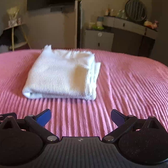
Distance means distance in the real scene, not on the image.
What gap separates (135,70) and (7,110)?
0.510 meters

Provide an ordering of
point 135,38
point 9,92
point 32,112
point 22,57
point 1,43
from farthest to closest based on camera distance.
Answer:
point 135,38
point 1,43
point 22,57
point 9,92
point 32,112

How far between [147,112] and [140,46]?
6.835 feet

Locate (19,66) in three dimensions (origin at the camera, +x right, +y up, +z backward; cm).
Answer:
(-32.8, 9.4, -41.4)

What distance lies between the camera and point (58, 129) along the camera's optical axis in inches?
7.77

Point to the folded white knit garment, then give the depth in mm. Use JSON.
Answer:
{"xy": [61, 74], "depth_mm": 260}

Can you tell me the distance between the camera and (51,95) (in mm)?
249

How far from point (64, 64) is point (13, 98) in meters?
0.203

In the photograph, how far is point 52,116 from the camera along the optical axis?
22.2 cm

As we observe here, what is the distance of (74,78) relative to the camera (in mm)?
262

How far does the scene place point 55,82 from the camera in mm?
239

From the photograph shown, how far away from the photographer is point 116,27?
1240 millimetres

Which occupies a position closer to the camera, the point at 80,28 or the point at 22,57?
the point at 22,57

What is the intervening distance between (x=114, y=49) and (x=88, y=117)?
1.967m

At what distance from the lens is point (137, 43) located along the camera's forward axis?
5.755 ft

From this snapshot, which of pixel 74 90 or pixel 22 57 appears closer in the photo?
pixel 74 90

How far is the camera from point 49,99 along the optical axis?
260 mm

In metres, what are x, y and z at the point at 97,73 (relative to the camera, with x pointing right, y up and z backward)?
(0.048, 0.037, -0.340)
